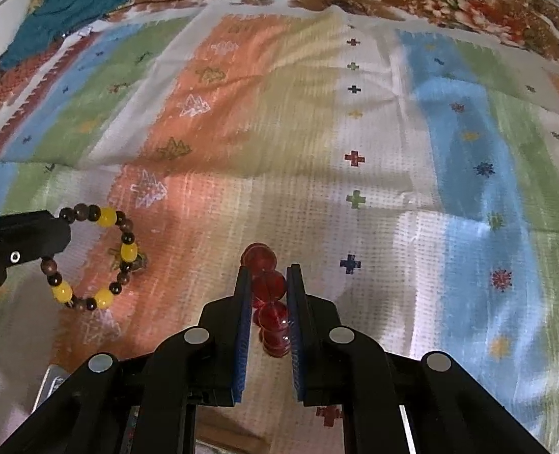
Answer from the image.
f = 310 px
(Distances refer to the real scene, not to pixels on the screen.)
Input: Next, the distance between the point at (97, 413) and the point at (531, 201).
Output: Approximately 377 millimeters.
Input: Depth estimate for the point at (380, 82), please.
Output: It's 350 millimeters away.
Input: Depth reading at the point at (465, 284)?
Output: Roughly 221 millimeters from the viewpoint.
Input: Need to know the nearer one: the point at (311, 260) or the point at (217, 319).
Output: The point at (217, 319) is closer to the camera.
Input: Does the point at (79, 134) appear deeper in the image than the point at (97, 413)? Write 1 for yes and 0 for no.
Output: 1
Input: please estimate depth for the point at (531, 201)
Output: The camera is 255 millimeters from the point at (531, 201).
